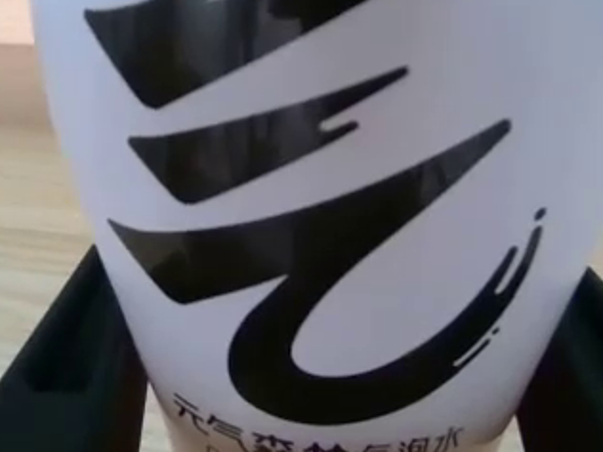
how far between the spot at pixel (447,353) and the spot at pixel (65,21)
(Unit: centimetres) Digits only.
5.5
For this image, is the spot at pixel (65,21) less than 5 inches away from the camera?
Yes.
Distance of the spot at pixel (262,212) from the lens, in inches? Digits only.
2.4
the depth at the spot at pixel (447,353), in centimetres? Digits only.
7.2
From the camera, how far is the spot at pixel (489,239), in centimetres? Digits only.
6.5
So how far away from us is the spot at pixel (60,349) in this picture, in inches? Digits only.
3.4
